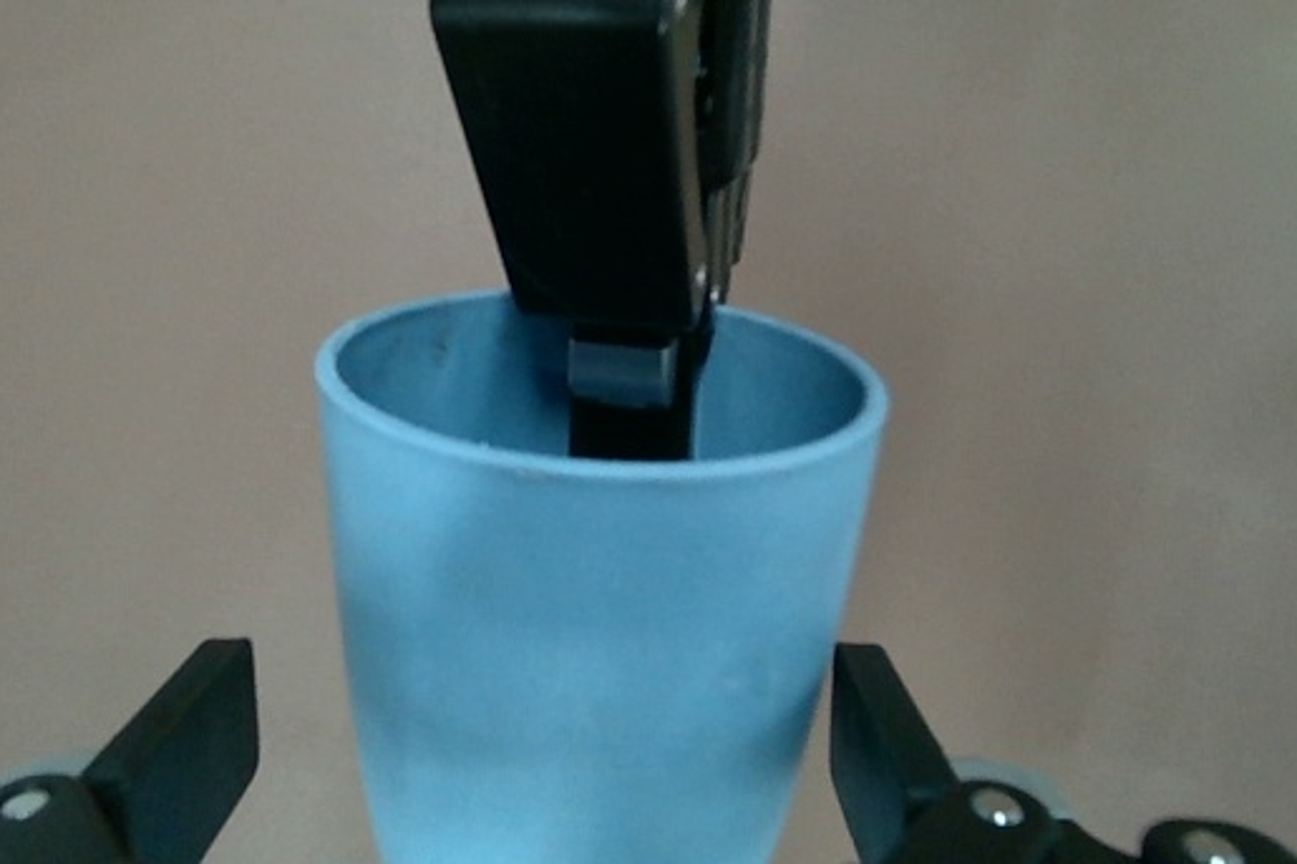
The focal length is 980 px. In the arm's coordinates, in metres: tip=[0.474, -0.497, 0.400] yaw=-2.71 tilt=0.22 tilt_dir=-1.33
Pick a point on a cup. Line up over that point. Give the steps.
Cup: at (588, 643)
Going straight down, the gripper lands at: (543, 702)
Offset right in the image ≈ 0.008 m
Offset up in the image ≈ 0.016 m
Image right, in the arm's axes = (cos(yaw), sin(yaw)) = (cos(-2.71), sin(-2.71)) = (-0.908, -0.418)
Image up, in the arm's axes = (-sin(yaw), cos(yaw)) = (0.418, -0.908)
Move = offset right × image right + offset up × image up = 0.008 × (-0.908, -0.418) + 0.016 × (0.418, -0.908) = (-0.001, -0.018) m
Goal = tip + move = (0.474, -0.497) + (-0.001, -0.018) = (0.473, -0.515) m
Length of the move = √((-0.001)² + (-0.018)²) = 0.018 m
Lined up to begin with (within 0.02 m)? 0.018 < 0.02, so yes
